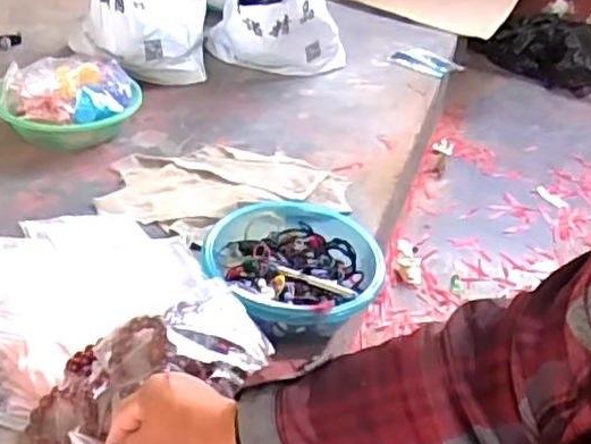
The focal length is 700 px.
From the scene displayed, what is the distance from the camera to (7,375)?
75.7cm

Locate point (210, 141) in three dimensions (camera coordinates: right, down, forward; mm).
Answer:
(-150, -142, 1233)

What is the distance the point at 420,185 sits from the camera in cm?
155.5

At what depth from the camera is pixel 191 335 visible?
67.0 cm

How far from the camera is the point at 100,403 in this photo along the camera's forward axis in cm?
68.2

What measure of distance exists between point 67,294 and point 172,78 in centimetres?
69.8

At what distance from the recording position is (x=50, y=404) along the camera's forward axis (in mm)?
723

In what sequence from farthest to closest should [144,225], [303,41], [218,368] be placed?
[303,41] > [144,225] > [218,368]

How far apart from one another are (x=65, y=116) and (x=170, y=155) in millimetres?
181

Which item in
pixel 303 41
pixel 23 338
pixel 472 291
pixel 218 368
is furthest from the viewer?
pixel 303 41

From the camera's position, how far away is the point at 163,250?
956 millimetres

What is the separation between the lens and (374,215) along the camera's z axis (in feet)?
3.579

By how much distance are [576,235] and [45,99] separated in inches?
42.23

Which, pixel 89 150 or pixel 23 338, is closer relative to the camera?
pixel 23 338

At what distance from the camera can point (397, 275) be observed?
1.291m

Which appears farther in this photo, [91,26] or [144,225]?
[91,26]

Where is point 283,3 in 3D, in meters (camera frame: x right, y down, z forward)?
(-0.024, -0.414, 1.321)

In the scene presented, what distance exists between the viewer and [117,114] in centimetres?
114.9

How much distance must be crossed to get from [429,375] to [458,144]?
138.1 centimetres

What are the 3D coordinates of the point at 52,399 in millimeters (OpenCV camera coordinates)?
(-250, 182, 725)

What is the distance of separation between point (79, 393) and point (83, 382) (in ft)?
0.043

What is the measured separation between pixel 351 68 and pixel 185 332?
105.4 cm
